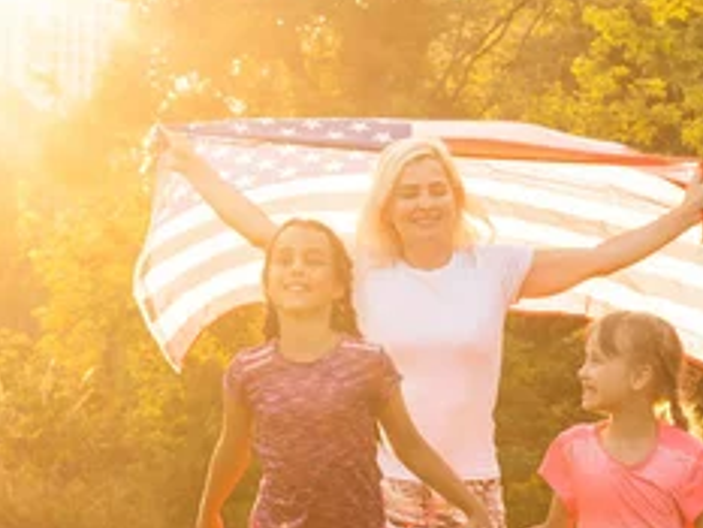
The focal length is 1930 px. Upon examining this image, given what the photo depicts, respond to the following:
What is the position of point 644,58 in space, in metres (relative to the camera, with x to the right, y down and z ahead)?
(4.18, -2.93, 28.08)

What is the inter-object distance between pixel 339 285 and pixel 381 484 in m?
0.67

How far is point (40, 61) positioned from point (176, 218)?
17.1 meters

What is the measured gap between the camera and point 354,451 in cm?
608

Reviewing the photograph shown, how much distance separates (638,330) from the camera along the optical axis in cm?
606

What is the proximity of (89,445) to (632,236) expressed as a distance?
17257 mm

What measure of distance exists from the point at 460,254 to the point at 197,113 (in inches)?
674

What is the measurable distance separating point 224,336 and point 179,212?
14345 millimetres

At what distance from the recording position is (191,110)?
23.6 m

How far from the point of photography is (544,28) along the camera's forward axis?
29900 millimetres

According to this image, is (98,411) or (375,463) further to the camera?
(98,411)

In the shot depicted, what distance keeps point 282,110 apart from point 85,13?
11.1 ft

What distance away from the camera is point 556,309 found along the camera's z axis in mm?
7895

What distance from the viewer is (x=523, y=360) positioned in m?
24.0

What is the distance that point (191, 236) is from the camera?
332 inches

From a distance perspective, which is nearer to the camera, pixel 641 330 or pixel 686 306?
pixel 641 330

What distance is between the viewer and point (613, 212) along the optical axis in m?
8.31

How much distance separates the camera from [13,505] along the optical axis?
2078cm

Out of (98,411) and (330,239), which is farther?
(98,411)

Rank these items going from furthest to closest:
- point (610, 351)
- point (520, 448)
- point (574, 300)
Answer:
1. point (520, 448)
2. point (574, 300)
3. point (610, 351)

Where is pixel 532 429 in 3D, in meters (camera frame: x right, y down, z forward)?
(2.22, 2.04, 23.86)

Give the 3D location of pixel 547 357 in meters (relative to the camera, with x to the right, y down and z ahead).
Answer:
(2.51, 1.20, 24.92)

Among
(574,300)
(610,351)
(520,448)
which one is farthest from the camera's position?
(520,448)
